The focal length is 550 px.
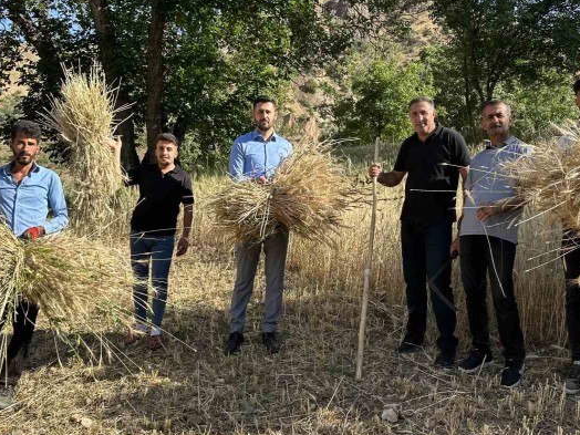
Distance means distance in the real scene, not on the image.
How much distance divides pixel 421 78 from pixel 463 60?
4.66 m

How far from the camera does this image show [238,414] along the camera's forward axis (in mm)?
3107

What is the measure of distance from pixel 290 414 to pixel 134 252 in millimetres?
1664

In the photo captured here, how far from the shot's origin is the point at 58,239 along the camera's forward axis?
2.99 meters

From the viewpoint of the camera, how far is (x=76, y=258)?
297 centimetres

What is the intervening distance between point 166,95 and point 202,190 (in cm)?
375

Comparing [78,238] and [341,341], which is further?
[341,341]

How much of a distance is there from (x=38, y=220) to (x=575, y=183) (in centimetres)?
301

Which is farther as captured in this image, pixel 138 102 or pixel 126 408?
pixel 138 102

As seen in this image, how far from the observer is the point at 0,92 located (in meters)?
10.5

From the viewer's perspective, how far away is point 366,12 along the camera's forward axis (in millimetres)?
10580

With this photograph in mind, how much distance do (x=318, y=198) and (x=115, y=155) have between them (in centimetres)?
146

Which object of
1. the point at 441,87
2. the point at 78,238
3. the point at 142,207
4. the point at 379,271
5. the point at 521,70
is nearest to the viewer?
the point at 78,238

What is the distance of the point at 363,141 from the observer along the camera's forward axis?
2149 centimetres

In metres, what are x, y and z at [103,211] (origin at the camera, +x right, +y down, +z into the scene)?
(-1.25, -0.04, 3.71)

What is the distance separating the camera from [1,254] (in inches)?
112

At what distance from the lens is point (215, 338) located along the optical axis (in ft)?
14.1

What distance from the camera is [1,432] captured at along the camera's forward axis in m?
2.95

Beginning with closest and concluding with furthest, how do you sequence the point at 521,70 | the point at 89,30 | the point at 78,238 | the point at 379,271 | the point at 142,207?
the point at 78,238
the point at 142,207
the point at 379,271
the point at 89,30
the point at 521,70

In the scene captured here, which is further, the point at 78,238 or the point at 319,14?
the point at 319,14

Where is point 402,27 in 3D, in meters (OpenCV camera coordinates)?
(2.12, -3.60, 10.33)

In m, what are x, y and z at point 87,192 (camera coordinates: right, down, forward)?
(-1.35, -0.17, 3.69)

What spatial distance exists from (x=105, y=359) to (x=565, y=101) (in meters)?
24.6
